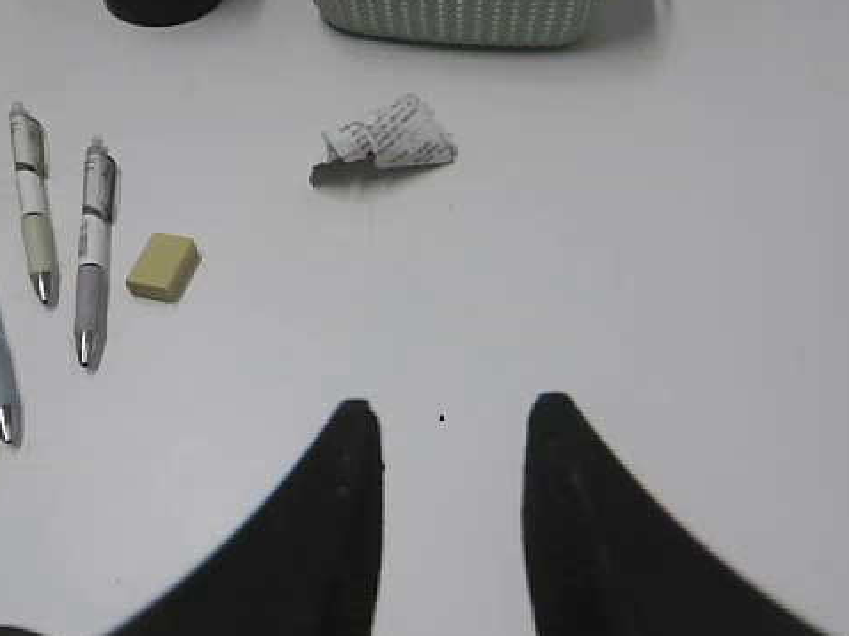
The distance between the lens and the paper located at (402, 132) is 44 centimetres.
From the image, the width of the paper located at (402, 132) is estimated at 3 centimetres.
